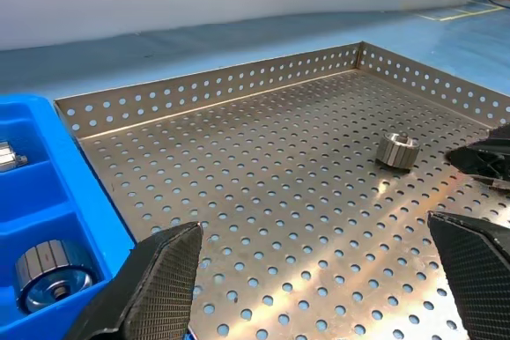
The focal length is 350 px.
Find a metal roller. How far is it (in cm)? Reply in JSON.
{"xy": [398, 150], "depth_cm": 30.4}
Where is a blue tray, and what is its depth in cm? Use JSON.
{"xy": [54, 198], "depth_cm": 24.0}
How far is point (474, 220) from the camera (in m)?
0.089
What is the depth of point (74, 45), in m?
0.504
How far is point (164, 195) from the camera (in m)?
0.265
